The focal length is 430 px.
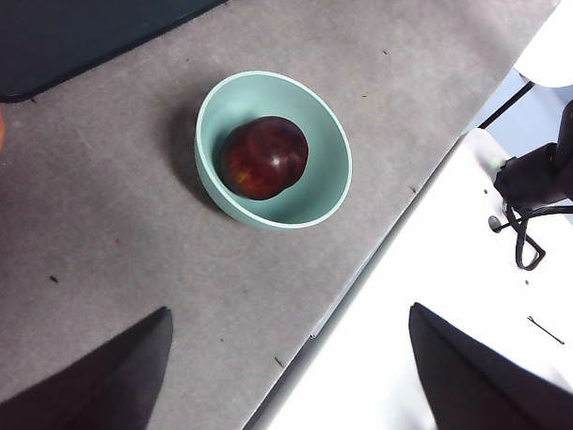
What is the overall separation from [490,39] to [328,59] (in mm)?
291

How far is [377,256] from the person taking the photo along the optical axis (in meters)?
0.38

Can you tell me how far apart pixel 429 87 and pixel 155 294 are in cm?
37.8

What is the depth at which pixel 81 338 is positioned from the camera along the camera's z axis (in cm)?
26.0

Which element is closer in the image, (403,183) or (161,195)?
(161,195)

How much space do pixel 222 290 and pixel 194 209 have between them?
0.06 meters

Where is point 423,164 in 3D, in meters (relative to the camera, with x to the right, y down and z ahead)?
(0.143, -0.053, 0.443)

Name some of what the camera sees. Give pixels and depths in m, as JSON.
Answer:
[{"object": "counter", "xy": [126, 232], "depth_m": 0.291}]

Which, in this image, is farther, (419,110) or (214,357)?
(419,110)

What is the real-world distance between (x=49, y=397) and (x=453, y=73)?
542mm

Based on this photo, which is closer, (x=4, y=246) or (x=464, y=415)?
(x=464, y=415)

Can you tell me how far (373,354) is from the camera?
0.34 metres

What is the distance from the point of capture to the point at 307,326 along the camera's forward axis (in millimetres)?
328

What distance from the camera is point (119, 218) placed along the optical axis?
29.1 centimetres

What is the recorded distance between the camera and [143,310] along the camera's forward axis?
0.28 meters

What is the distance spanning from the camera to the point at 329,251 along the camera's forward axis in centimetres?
35.9

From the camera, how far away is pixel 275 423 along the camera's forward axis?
0.29m

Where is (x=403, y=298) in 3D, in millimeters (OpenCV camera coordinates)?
(103, 74, 376)
